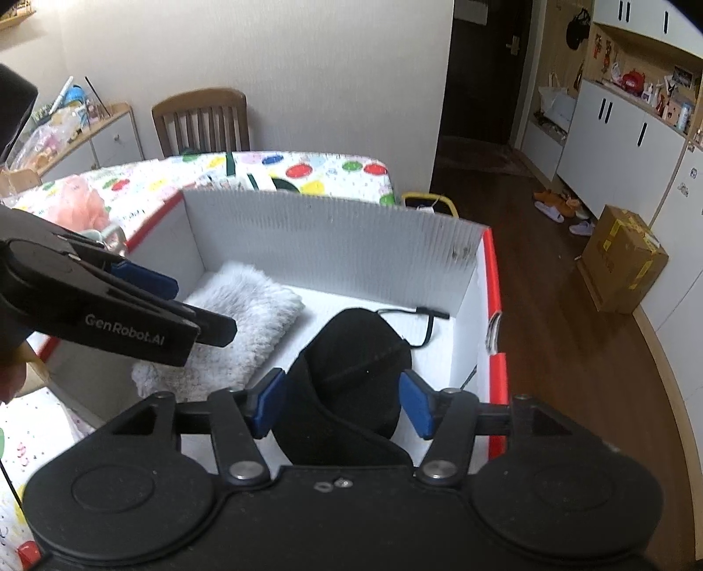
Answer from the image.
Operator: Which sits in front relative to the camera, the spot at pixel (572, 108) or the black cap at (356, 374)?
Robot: the black cap at (356, 374)
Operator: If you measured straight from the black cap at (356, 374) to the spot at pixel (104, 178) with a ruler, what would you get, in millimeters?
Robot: 675 mm
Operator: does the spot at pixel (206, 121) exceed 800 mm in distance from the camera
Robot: yes
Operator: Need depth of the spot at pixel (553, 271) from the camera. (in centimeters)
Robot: 140.4 cm
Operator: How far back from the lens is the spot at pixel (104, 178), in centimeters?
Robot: 52.6 cm
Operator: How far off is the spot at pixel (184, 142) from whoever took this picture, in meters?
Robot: 1.104 m
